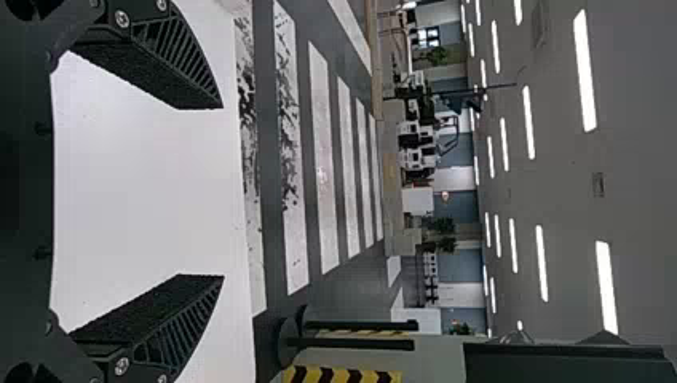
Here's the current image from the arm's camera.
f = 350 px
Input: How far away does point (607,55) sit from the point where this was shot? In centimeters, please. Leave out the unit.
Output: 322
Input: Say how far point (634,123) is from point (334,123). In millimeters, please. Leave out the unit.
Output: 2772
